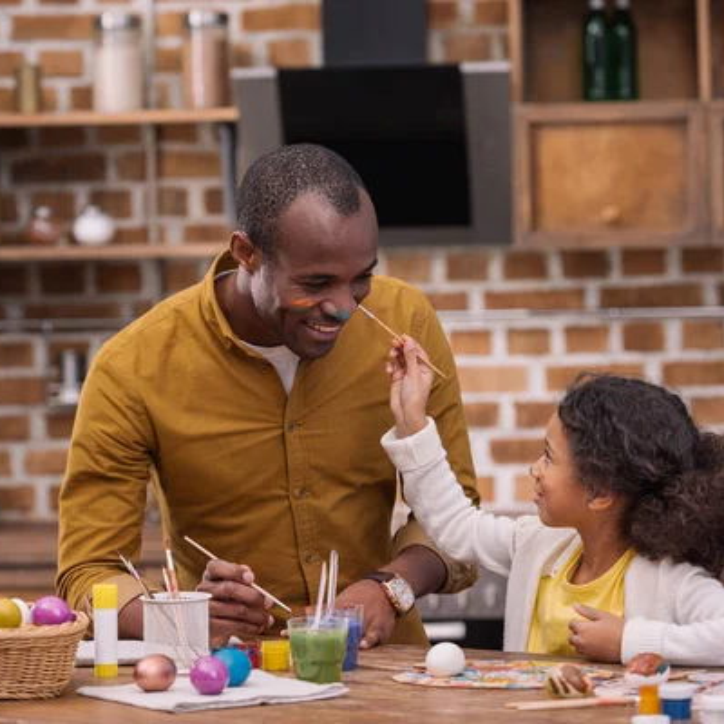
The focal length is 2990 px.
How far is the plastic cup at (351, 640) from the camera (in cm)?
385.2
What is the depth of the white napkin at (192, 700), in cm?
357.6
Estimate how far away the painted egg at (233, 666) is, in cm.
364.8
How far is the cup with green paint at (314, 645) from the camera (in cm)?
370.6
